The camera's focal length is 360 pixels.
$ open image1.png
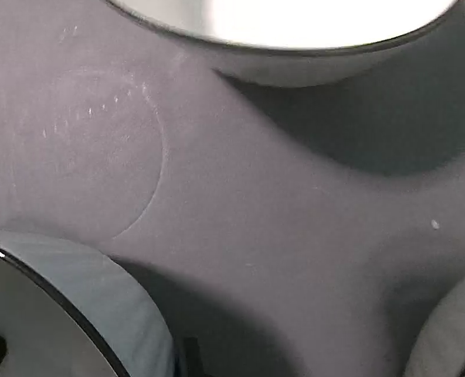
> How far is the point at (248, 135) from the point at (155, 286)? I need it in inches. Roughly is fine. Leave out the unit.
3
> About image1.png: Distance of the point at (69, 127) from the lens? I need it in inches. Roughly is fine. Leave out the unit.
6
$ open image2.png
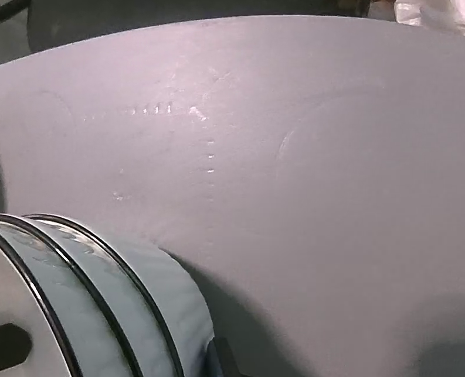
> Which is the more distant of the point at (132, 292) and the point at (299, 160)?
point at (299, 160)
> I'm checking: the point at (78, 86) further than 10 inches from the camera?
no
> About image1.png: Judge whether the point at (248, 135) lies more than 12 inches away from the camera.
no
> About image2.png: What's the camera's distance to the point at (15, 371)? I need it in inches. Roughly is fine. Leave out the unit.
5
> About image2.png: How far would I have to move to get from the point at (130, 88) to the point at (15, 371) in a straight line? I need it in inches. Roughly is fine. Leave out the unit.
6
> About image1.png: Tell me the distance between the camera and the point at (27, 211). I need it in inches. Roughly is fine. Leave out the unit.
6
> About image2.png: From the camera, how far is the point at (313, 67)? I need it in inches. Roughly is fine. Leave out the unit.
5
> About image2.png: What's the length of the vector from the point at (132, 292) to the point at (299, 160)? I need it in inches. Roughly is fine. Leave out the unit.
3
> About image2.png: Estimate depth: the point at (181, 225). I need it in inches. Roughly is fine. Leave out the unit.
6
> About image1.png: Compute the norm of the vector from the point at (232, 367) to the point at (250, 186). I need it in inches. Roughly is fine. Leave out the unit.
3
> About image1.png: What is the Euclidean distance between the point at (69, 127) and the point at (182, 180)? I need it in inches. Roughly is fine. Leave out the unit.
2
